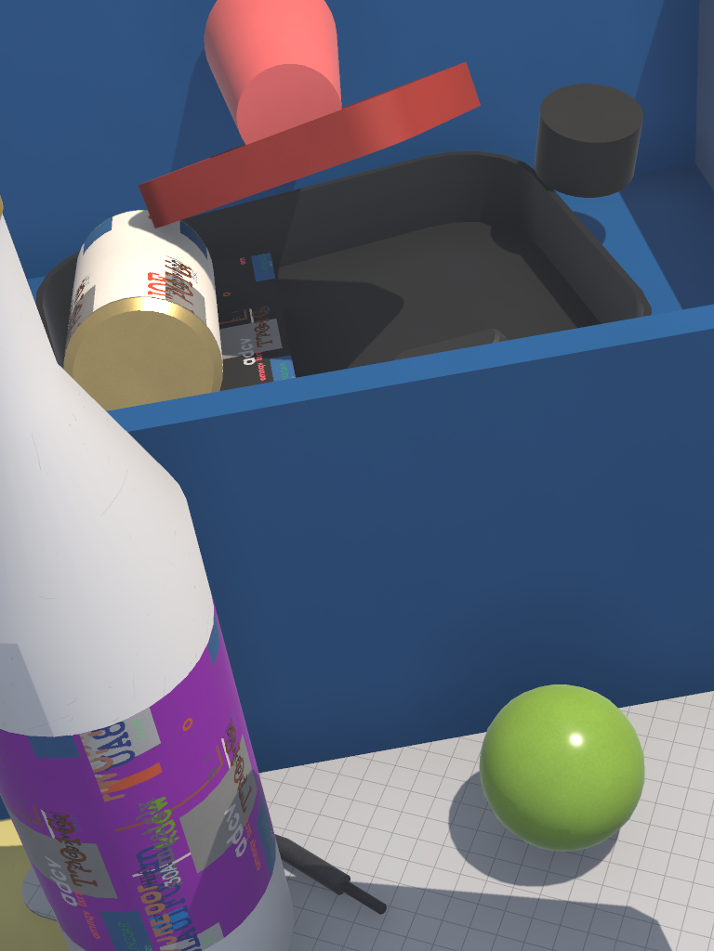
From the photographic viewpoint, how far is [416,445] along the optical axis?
47.3cm

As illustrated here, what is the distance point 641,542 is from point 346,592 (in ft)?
0.340

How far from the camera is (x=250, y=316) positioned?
730mm

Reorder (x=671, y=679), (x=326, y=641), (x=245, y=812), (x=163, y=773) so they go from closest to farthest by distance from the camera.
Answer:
(x=163, y=773) → (x=245, y=812) → (x=326, y=641) → (x=671, y=679)

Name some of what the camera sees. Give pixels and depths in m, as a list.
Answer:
- can [143, 314]: 0.603 m
- plug [324, 873]: 0.517 m

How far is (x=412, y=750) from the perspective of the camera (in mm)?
563

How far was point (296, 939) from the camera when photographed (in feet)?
1.664

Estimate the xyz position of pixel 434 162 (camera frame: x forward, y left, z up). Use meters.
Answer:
(0.816, -0.043, 0.172)

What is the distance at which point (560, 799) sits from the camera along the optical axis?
1.594 ft

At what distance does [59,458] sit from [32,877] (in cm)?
24.0

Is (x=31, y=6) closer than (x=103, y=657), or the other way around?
(x=103, y=657)

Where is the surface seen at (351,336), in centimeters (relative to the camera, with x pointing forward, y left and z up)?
(76.8, 0.3, 7.2)

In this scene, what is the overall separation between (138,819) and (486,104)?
52.6cm

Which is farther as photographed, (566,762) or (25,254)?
(25,254)

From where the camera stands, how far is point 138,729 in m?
0.397

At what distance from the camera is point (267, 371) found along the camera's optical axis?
0.692 metres

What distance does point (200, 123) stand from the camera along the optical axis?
811mm

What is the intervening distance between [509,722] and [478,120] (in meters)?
0.433
